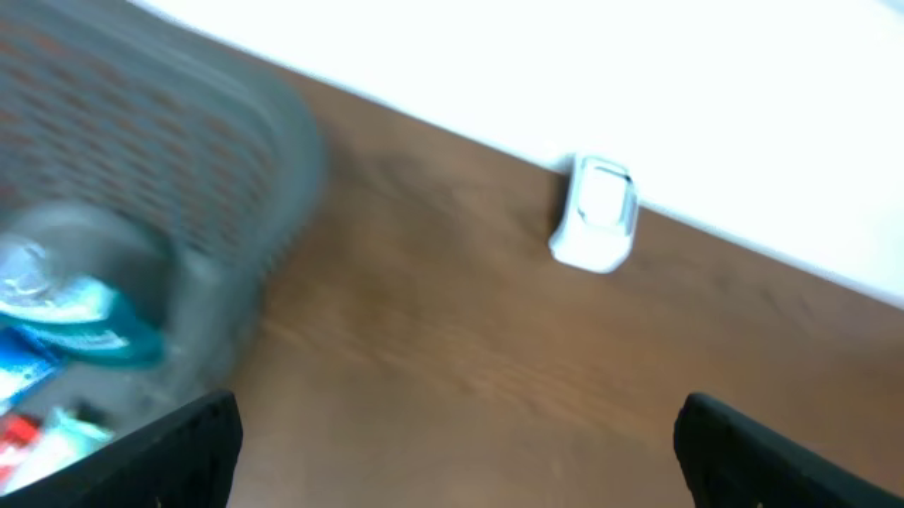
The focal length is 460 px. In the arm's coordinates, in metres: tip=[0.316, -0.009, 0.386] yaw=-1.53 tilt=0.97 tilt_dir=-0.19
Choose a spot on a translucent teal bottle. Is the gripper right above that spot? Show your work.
Translucent teal bottle: pixel (58, 304)
Spot straight below the gripper: (316, 473)
Offset right in the picture ≈ -0.171 m
Offset up in the picture ≈ 0.081 m
Picture right, in the arm's axes = (cos(yaw), sin(yaw)) = (cos(-1.53), sin(-1.53)) = (0.041, -0.999)
Picture up, in the arm's axes = (-sin(yaw), cos(yaw)) = (0.999, 0.041)
Move = offset right × picture right + offset up × picture up = -0.171 × (0.041, -0.999) + 0.081 × (0.999, 0.041) = (0.074, 0.174) m
Target = tip + move = (0.316, -0.009) + (0.074, 0.174) = (0.390, 0.165) m
Length of the move = √(0.074² + 0.174²) = 0.189 m
Lined up (within 0.02 m)? 0.189 ≥ 0.02, so no
